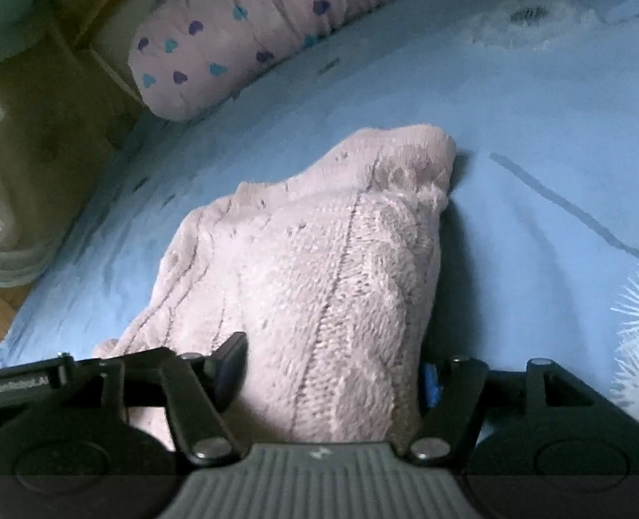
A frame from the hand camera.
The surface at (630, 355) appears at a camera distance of ninety-four millimetres.
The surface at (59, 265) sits nine hundred forty-five millimetres from the camera.
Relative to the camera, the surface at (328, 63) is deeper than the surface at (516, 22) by three hundred ten millimetres.
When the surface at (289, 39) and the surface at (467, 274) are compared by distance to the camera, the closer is the surface at (467, 274).
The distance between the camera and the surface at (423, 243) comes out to one hundred thirty millimetres.
